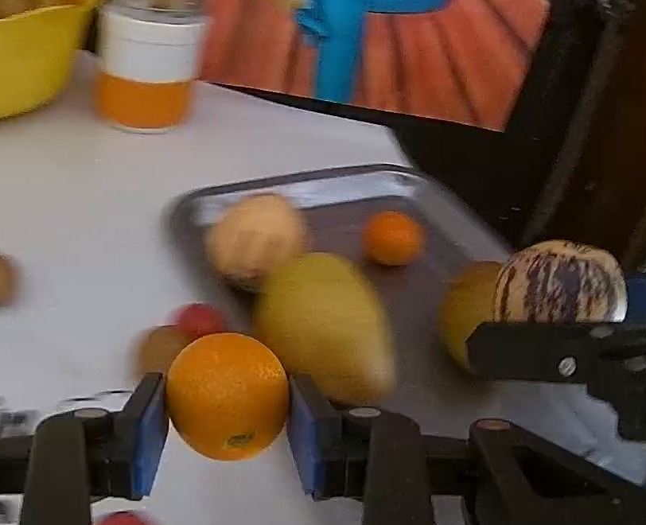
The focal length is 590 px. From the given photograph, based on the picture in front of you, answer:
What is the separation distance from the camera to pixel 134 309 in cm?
27.5

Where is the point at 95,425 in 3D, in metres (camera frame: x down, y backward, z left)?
(0.031, -0.102, 0.042)

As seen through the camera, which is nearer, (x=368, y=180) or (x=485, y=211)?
(x=368, y=180)

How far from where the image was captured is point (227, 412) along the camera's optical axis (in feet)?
0.449

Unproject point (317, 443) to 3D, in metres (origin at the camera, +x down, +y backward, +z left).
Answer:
(0.035, -0.112, 0.000)

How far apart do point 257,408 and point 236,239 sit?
158 millimetres

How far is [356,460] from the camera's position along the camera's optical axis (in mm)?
107

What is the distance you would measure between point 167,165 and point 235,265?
147 mm

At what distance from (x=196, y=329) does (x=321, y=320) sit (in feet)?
0.183

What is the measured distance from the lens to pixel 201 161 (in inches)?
16.40

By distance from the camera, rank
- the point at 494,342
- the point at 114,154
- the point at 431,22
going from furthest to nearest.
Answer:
the point at 431,22
the point at 114,154
the point at 494,342

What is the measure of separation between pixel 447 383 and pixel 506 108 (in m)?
0.757

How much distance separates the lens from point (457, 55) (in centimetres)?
85.1

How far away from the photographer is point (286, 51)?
0.782m

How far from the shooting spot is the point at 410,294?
340 mm

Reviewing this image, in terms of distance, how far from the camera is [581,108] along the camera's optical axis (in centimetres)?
93.8

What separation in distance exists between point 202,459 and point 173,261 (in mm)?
129

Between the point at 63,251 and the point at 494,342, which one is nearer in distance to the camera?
the point at 494,342

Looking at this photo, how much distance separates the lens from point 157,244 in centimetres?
32.4

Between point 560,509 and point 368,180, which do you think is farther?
point 368,180

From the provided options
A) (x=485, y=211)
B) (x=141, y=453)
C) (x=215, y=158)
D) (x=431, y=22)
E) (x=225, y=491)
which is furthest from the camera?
(x=485, y=211)

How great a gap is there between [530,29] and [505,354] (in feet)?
2.703

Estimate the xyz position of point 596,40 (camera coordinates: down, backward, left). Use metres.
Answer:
(-0.368, -0.883, -0.481)
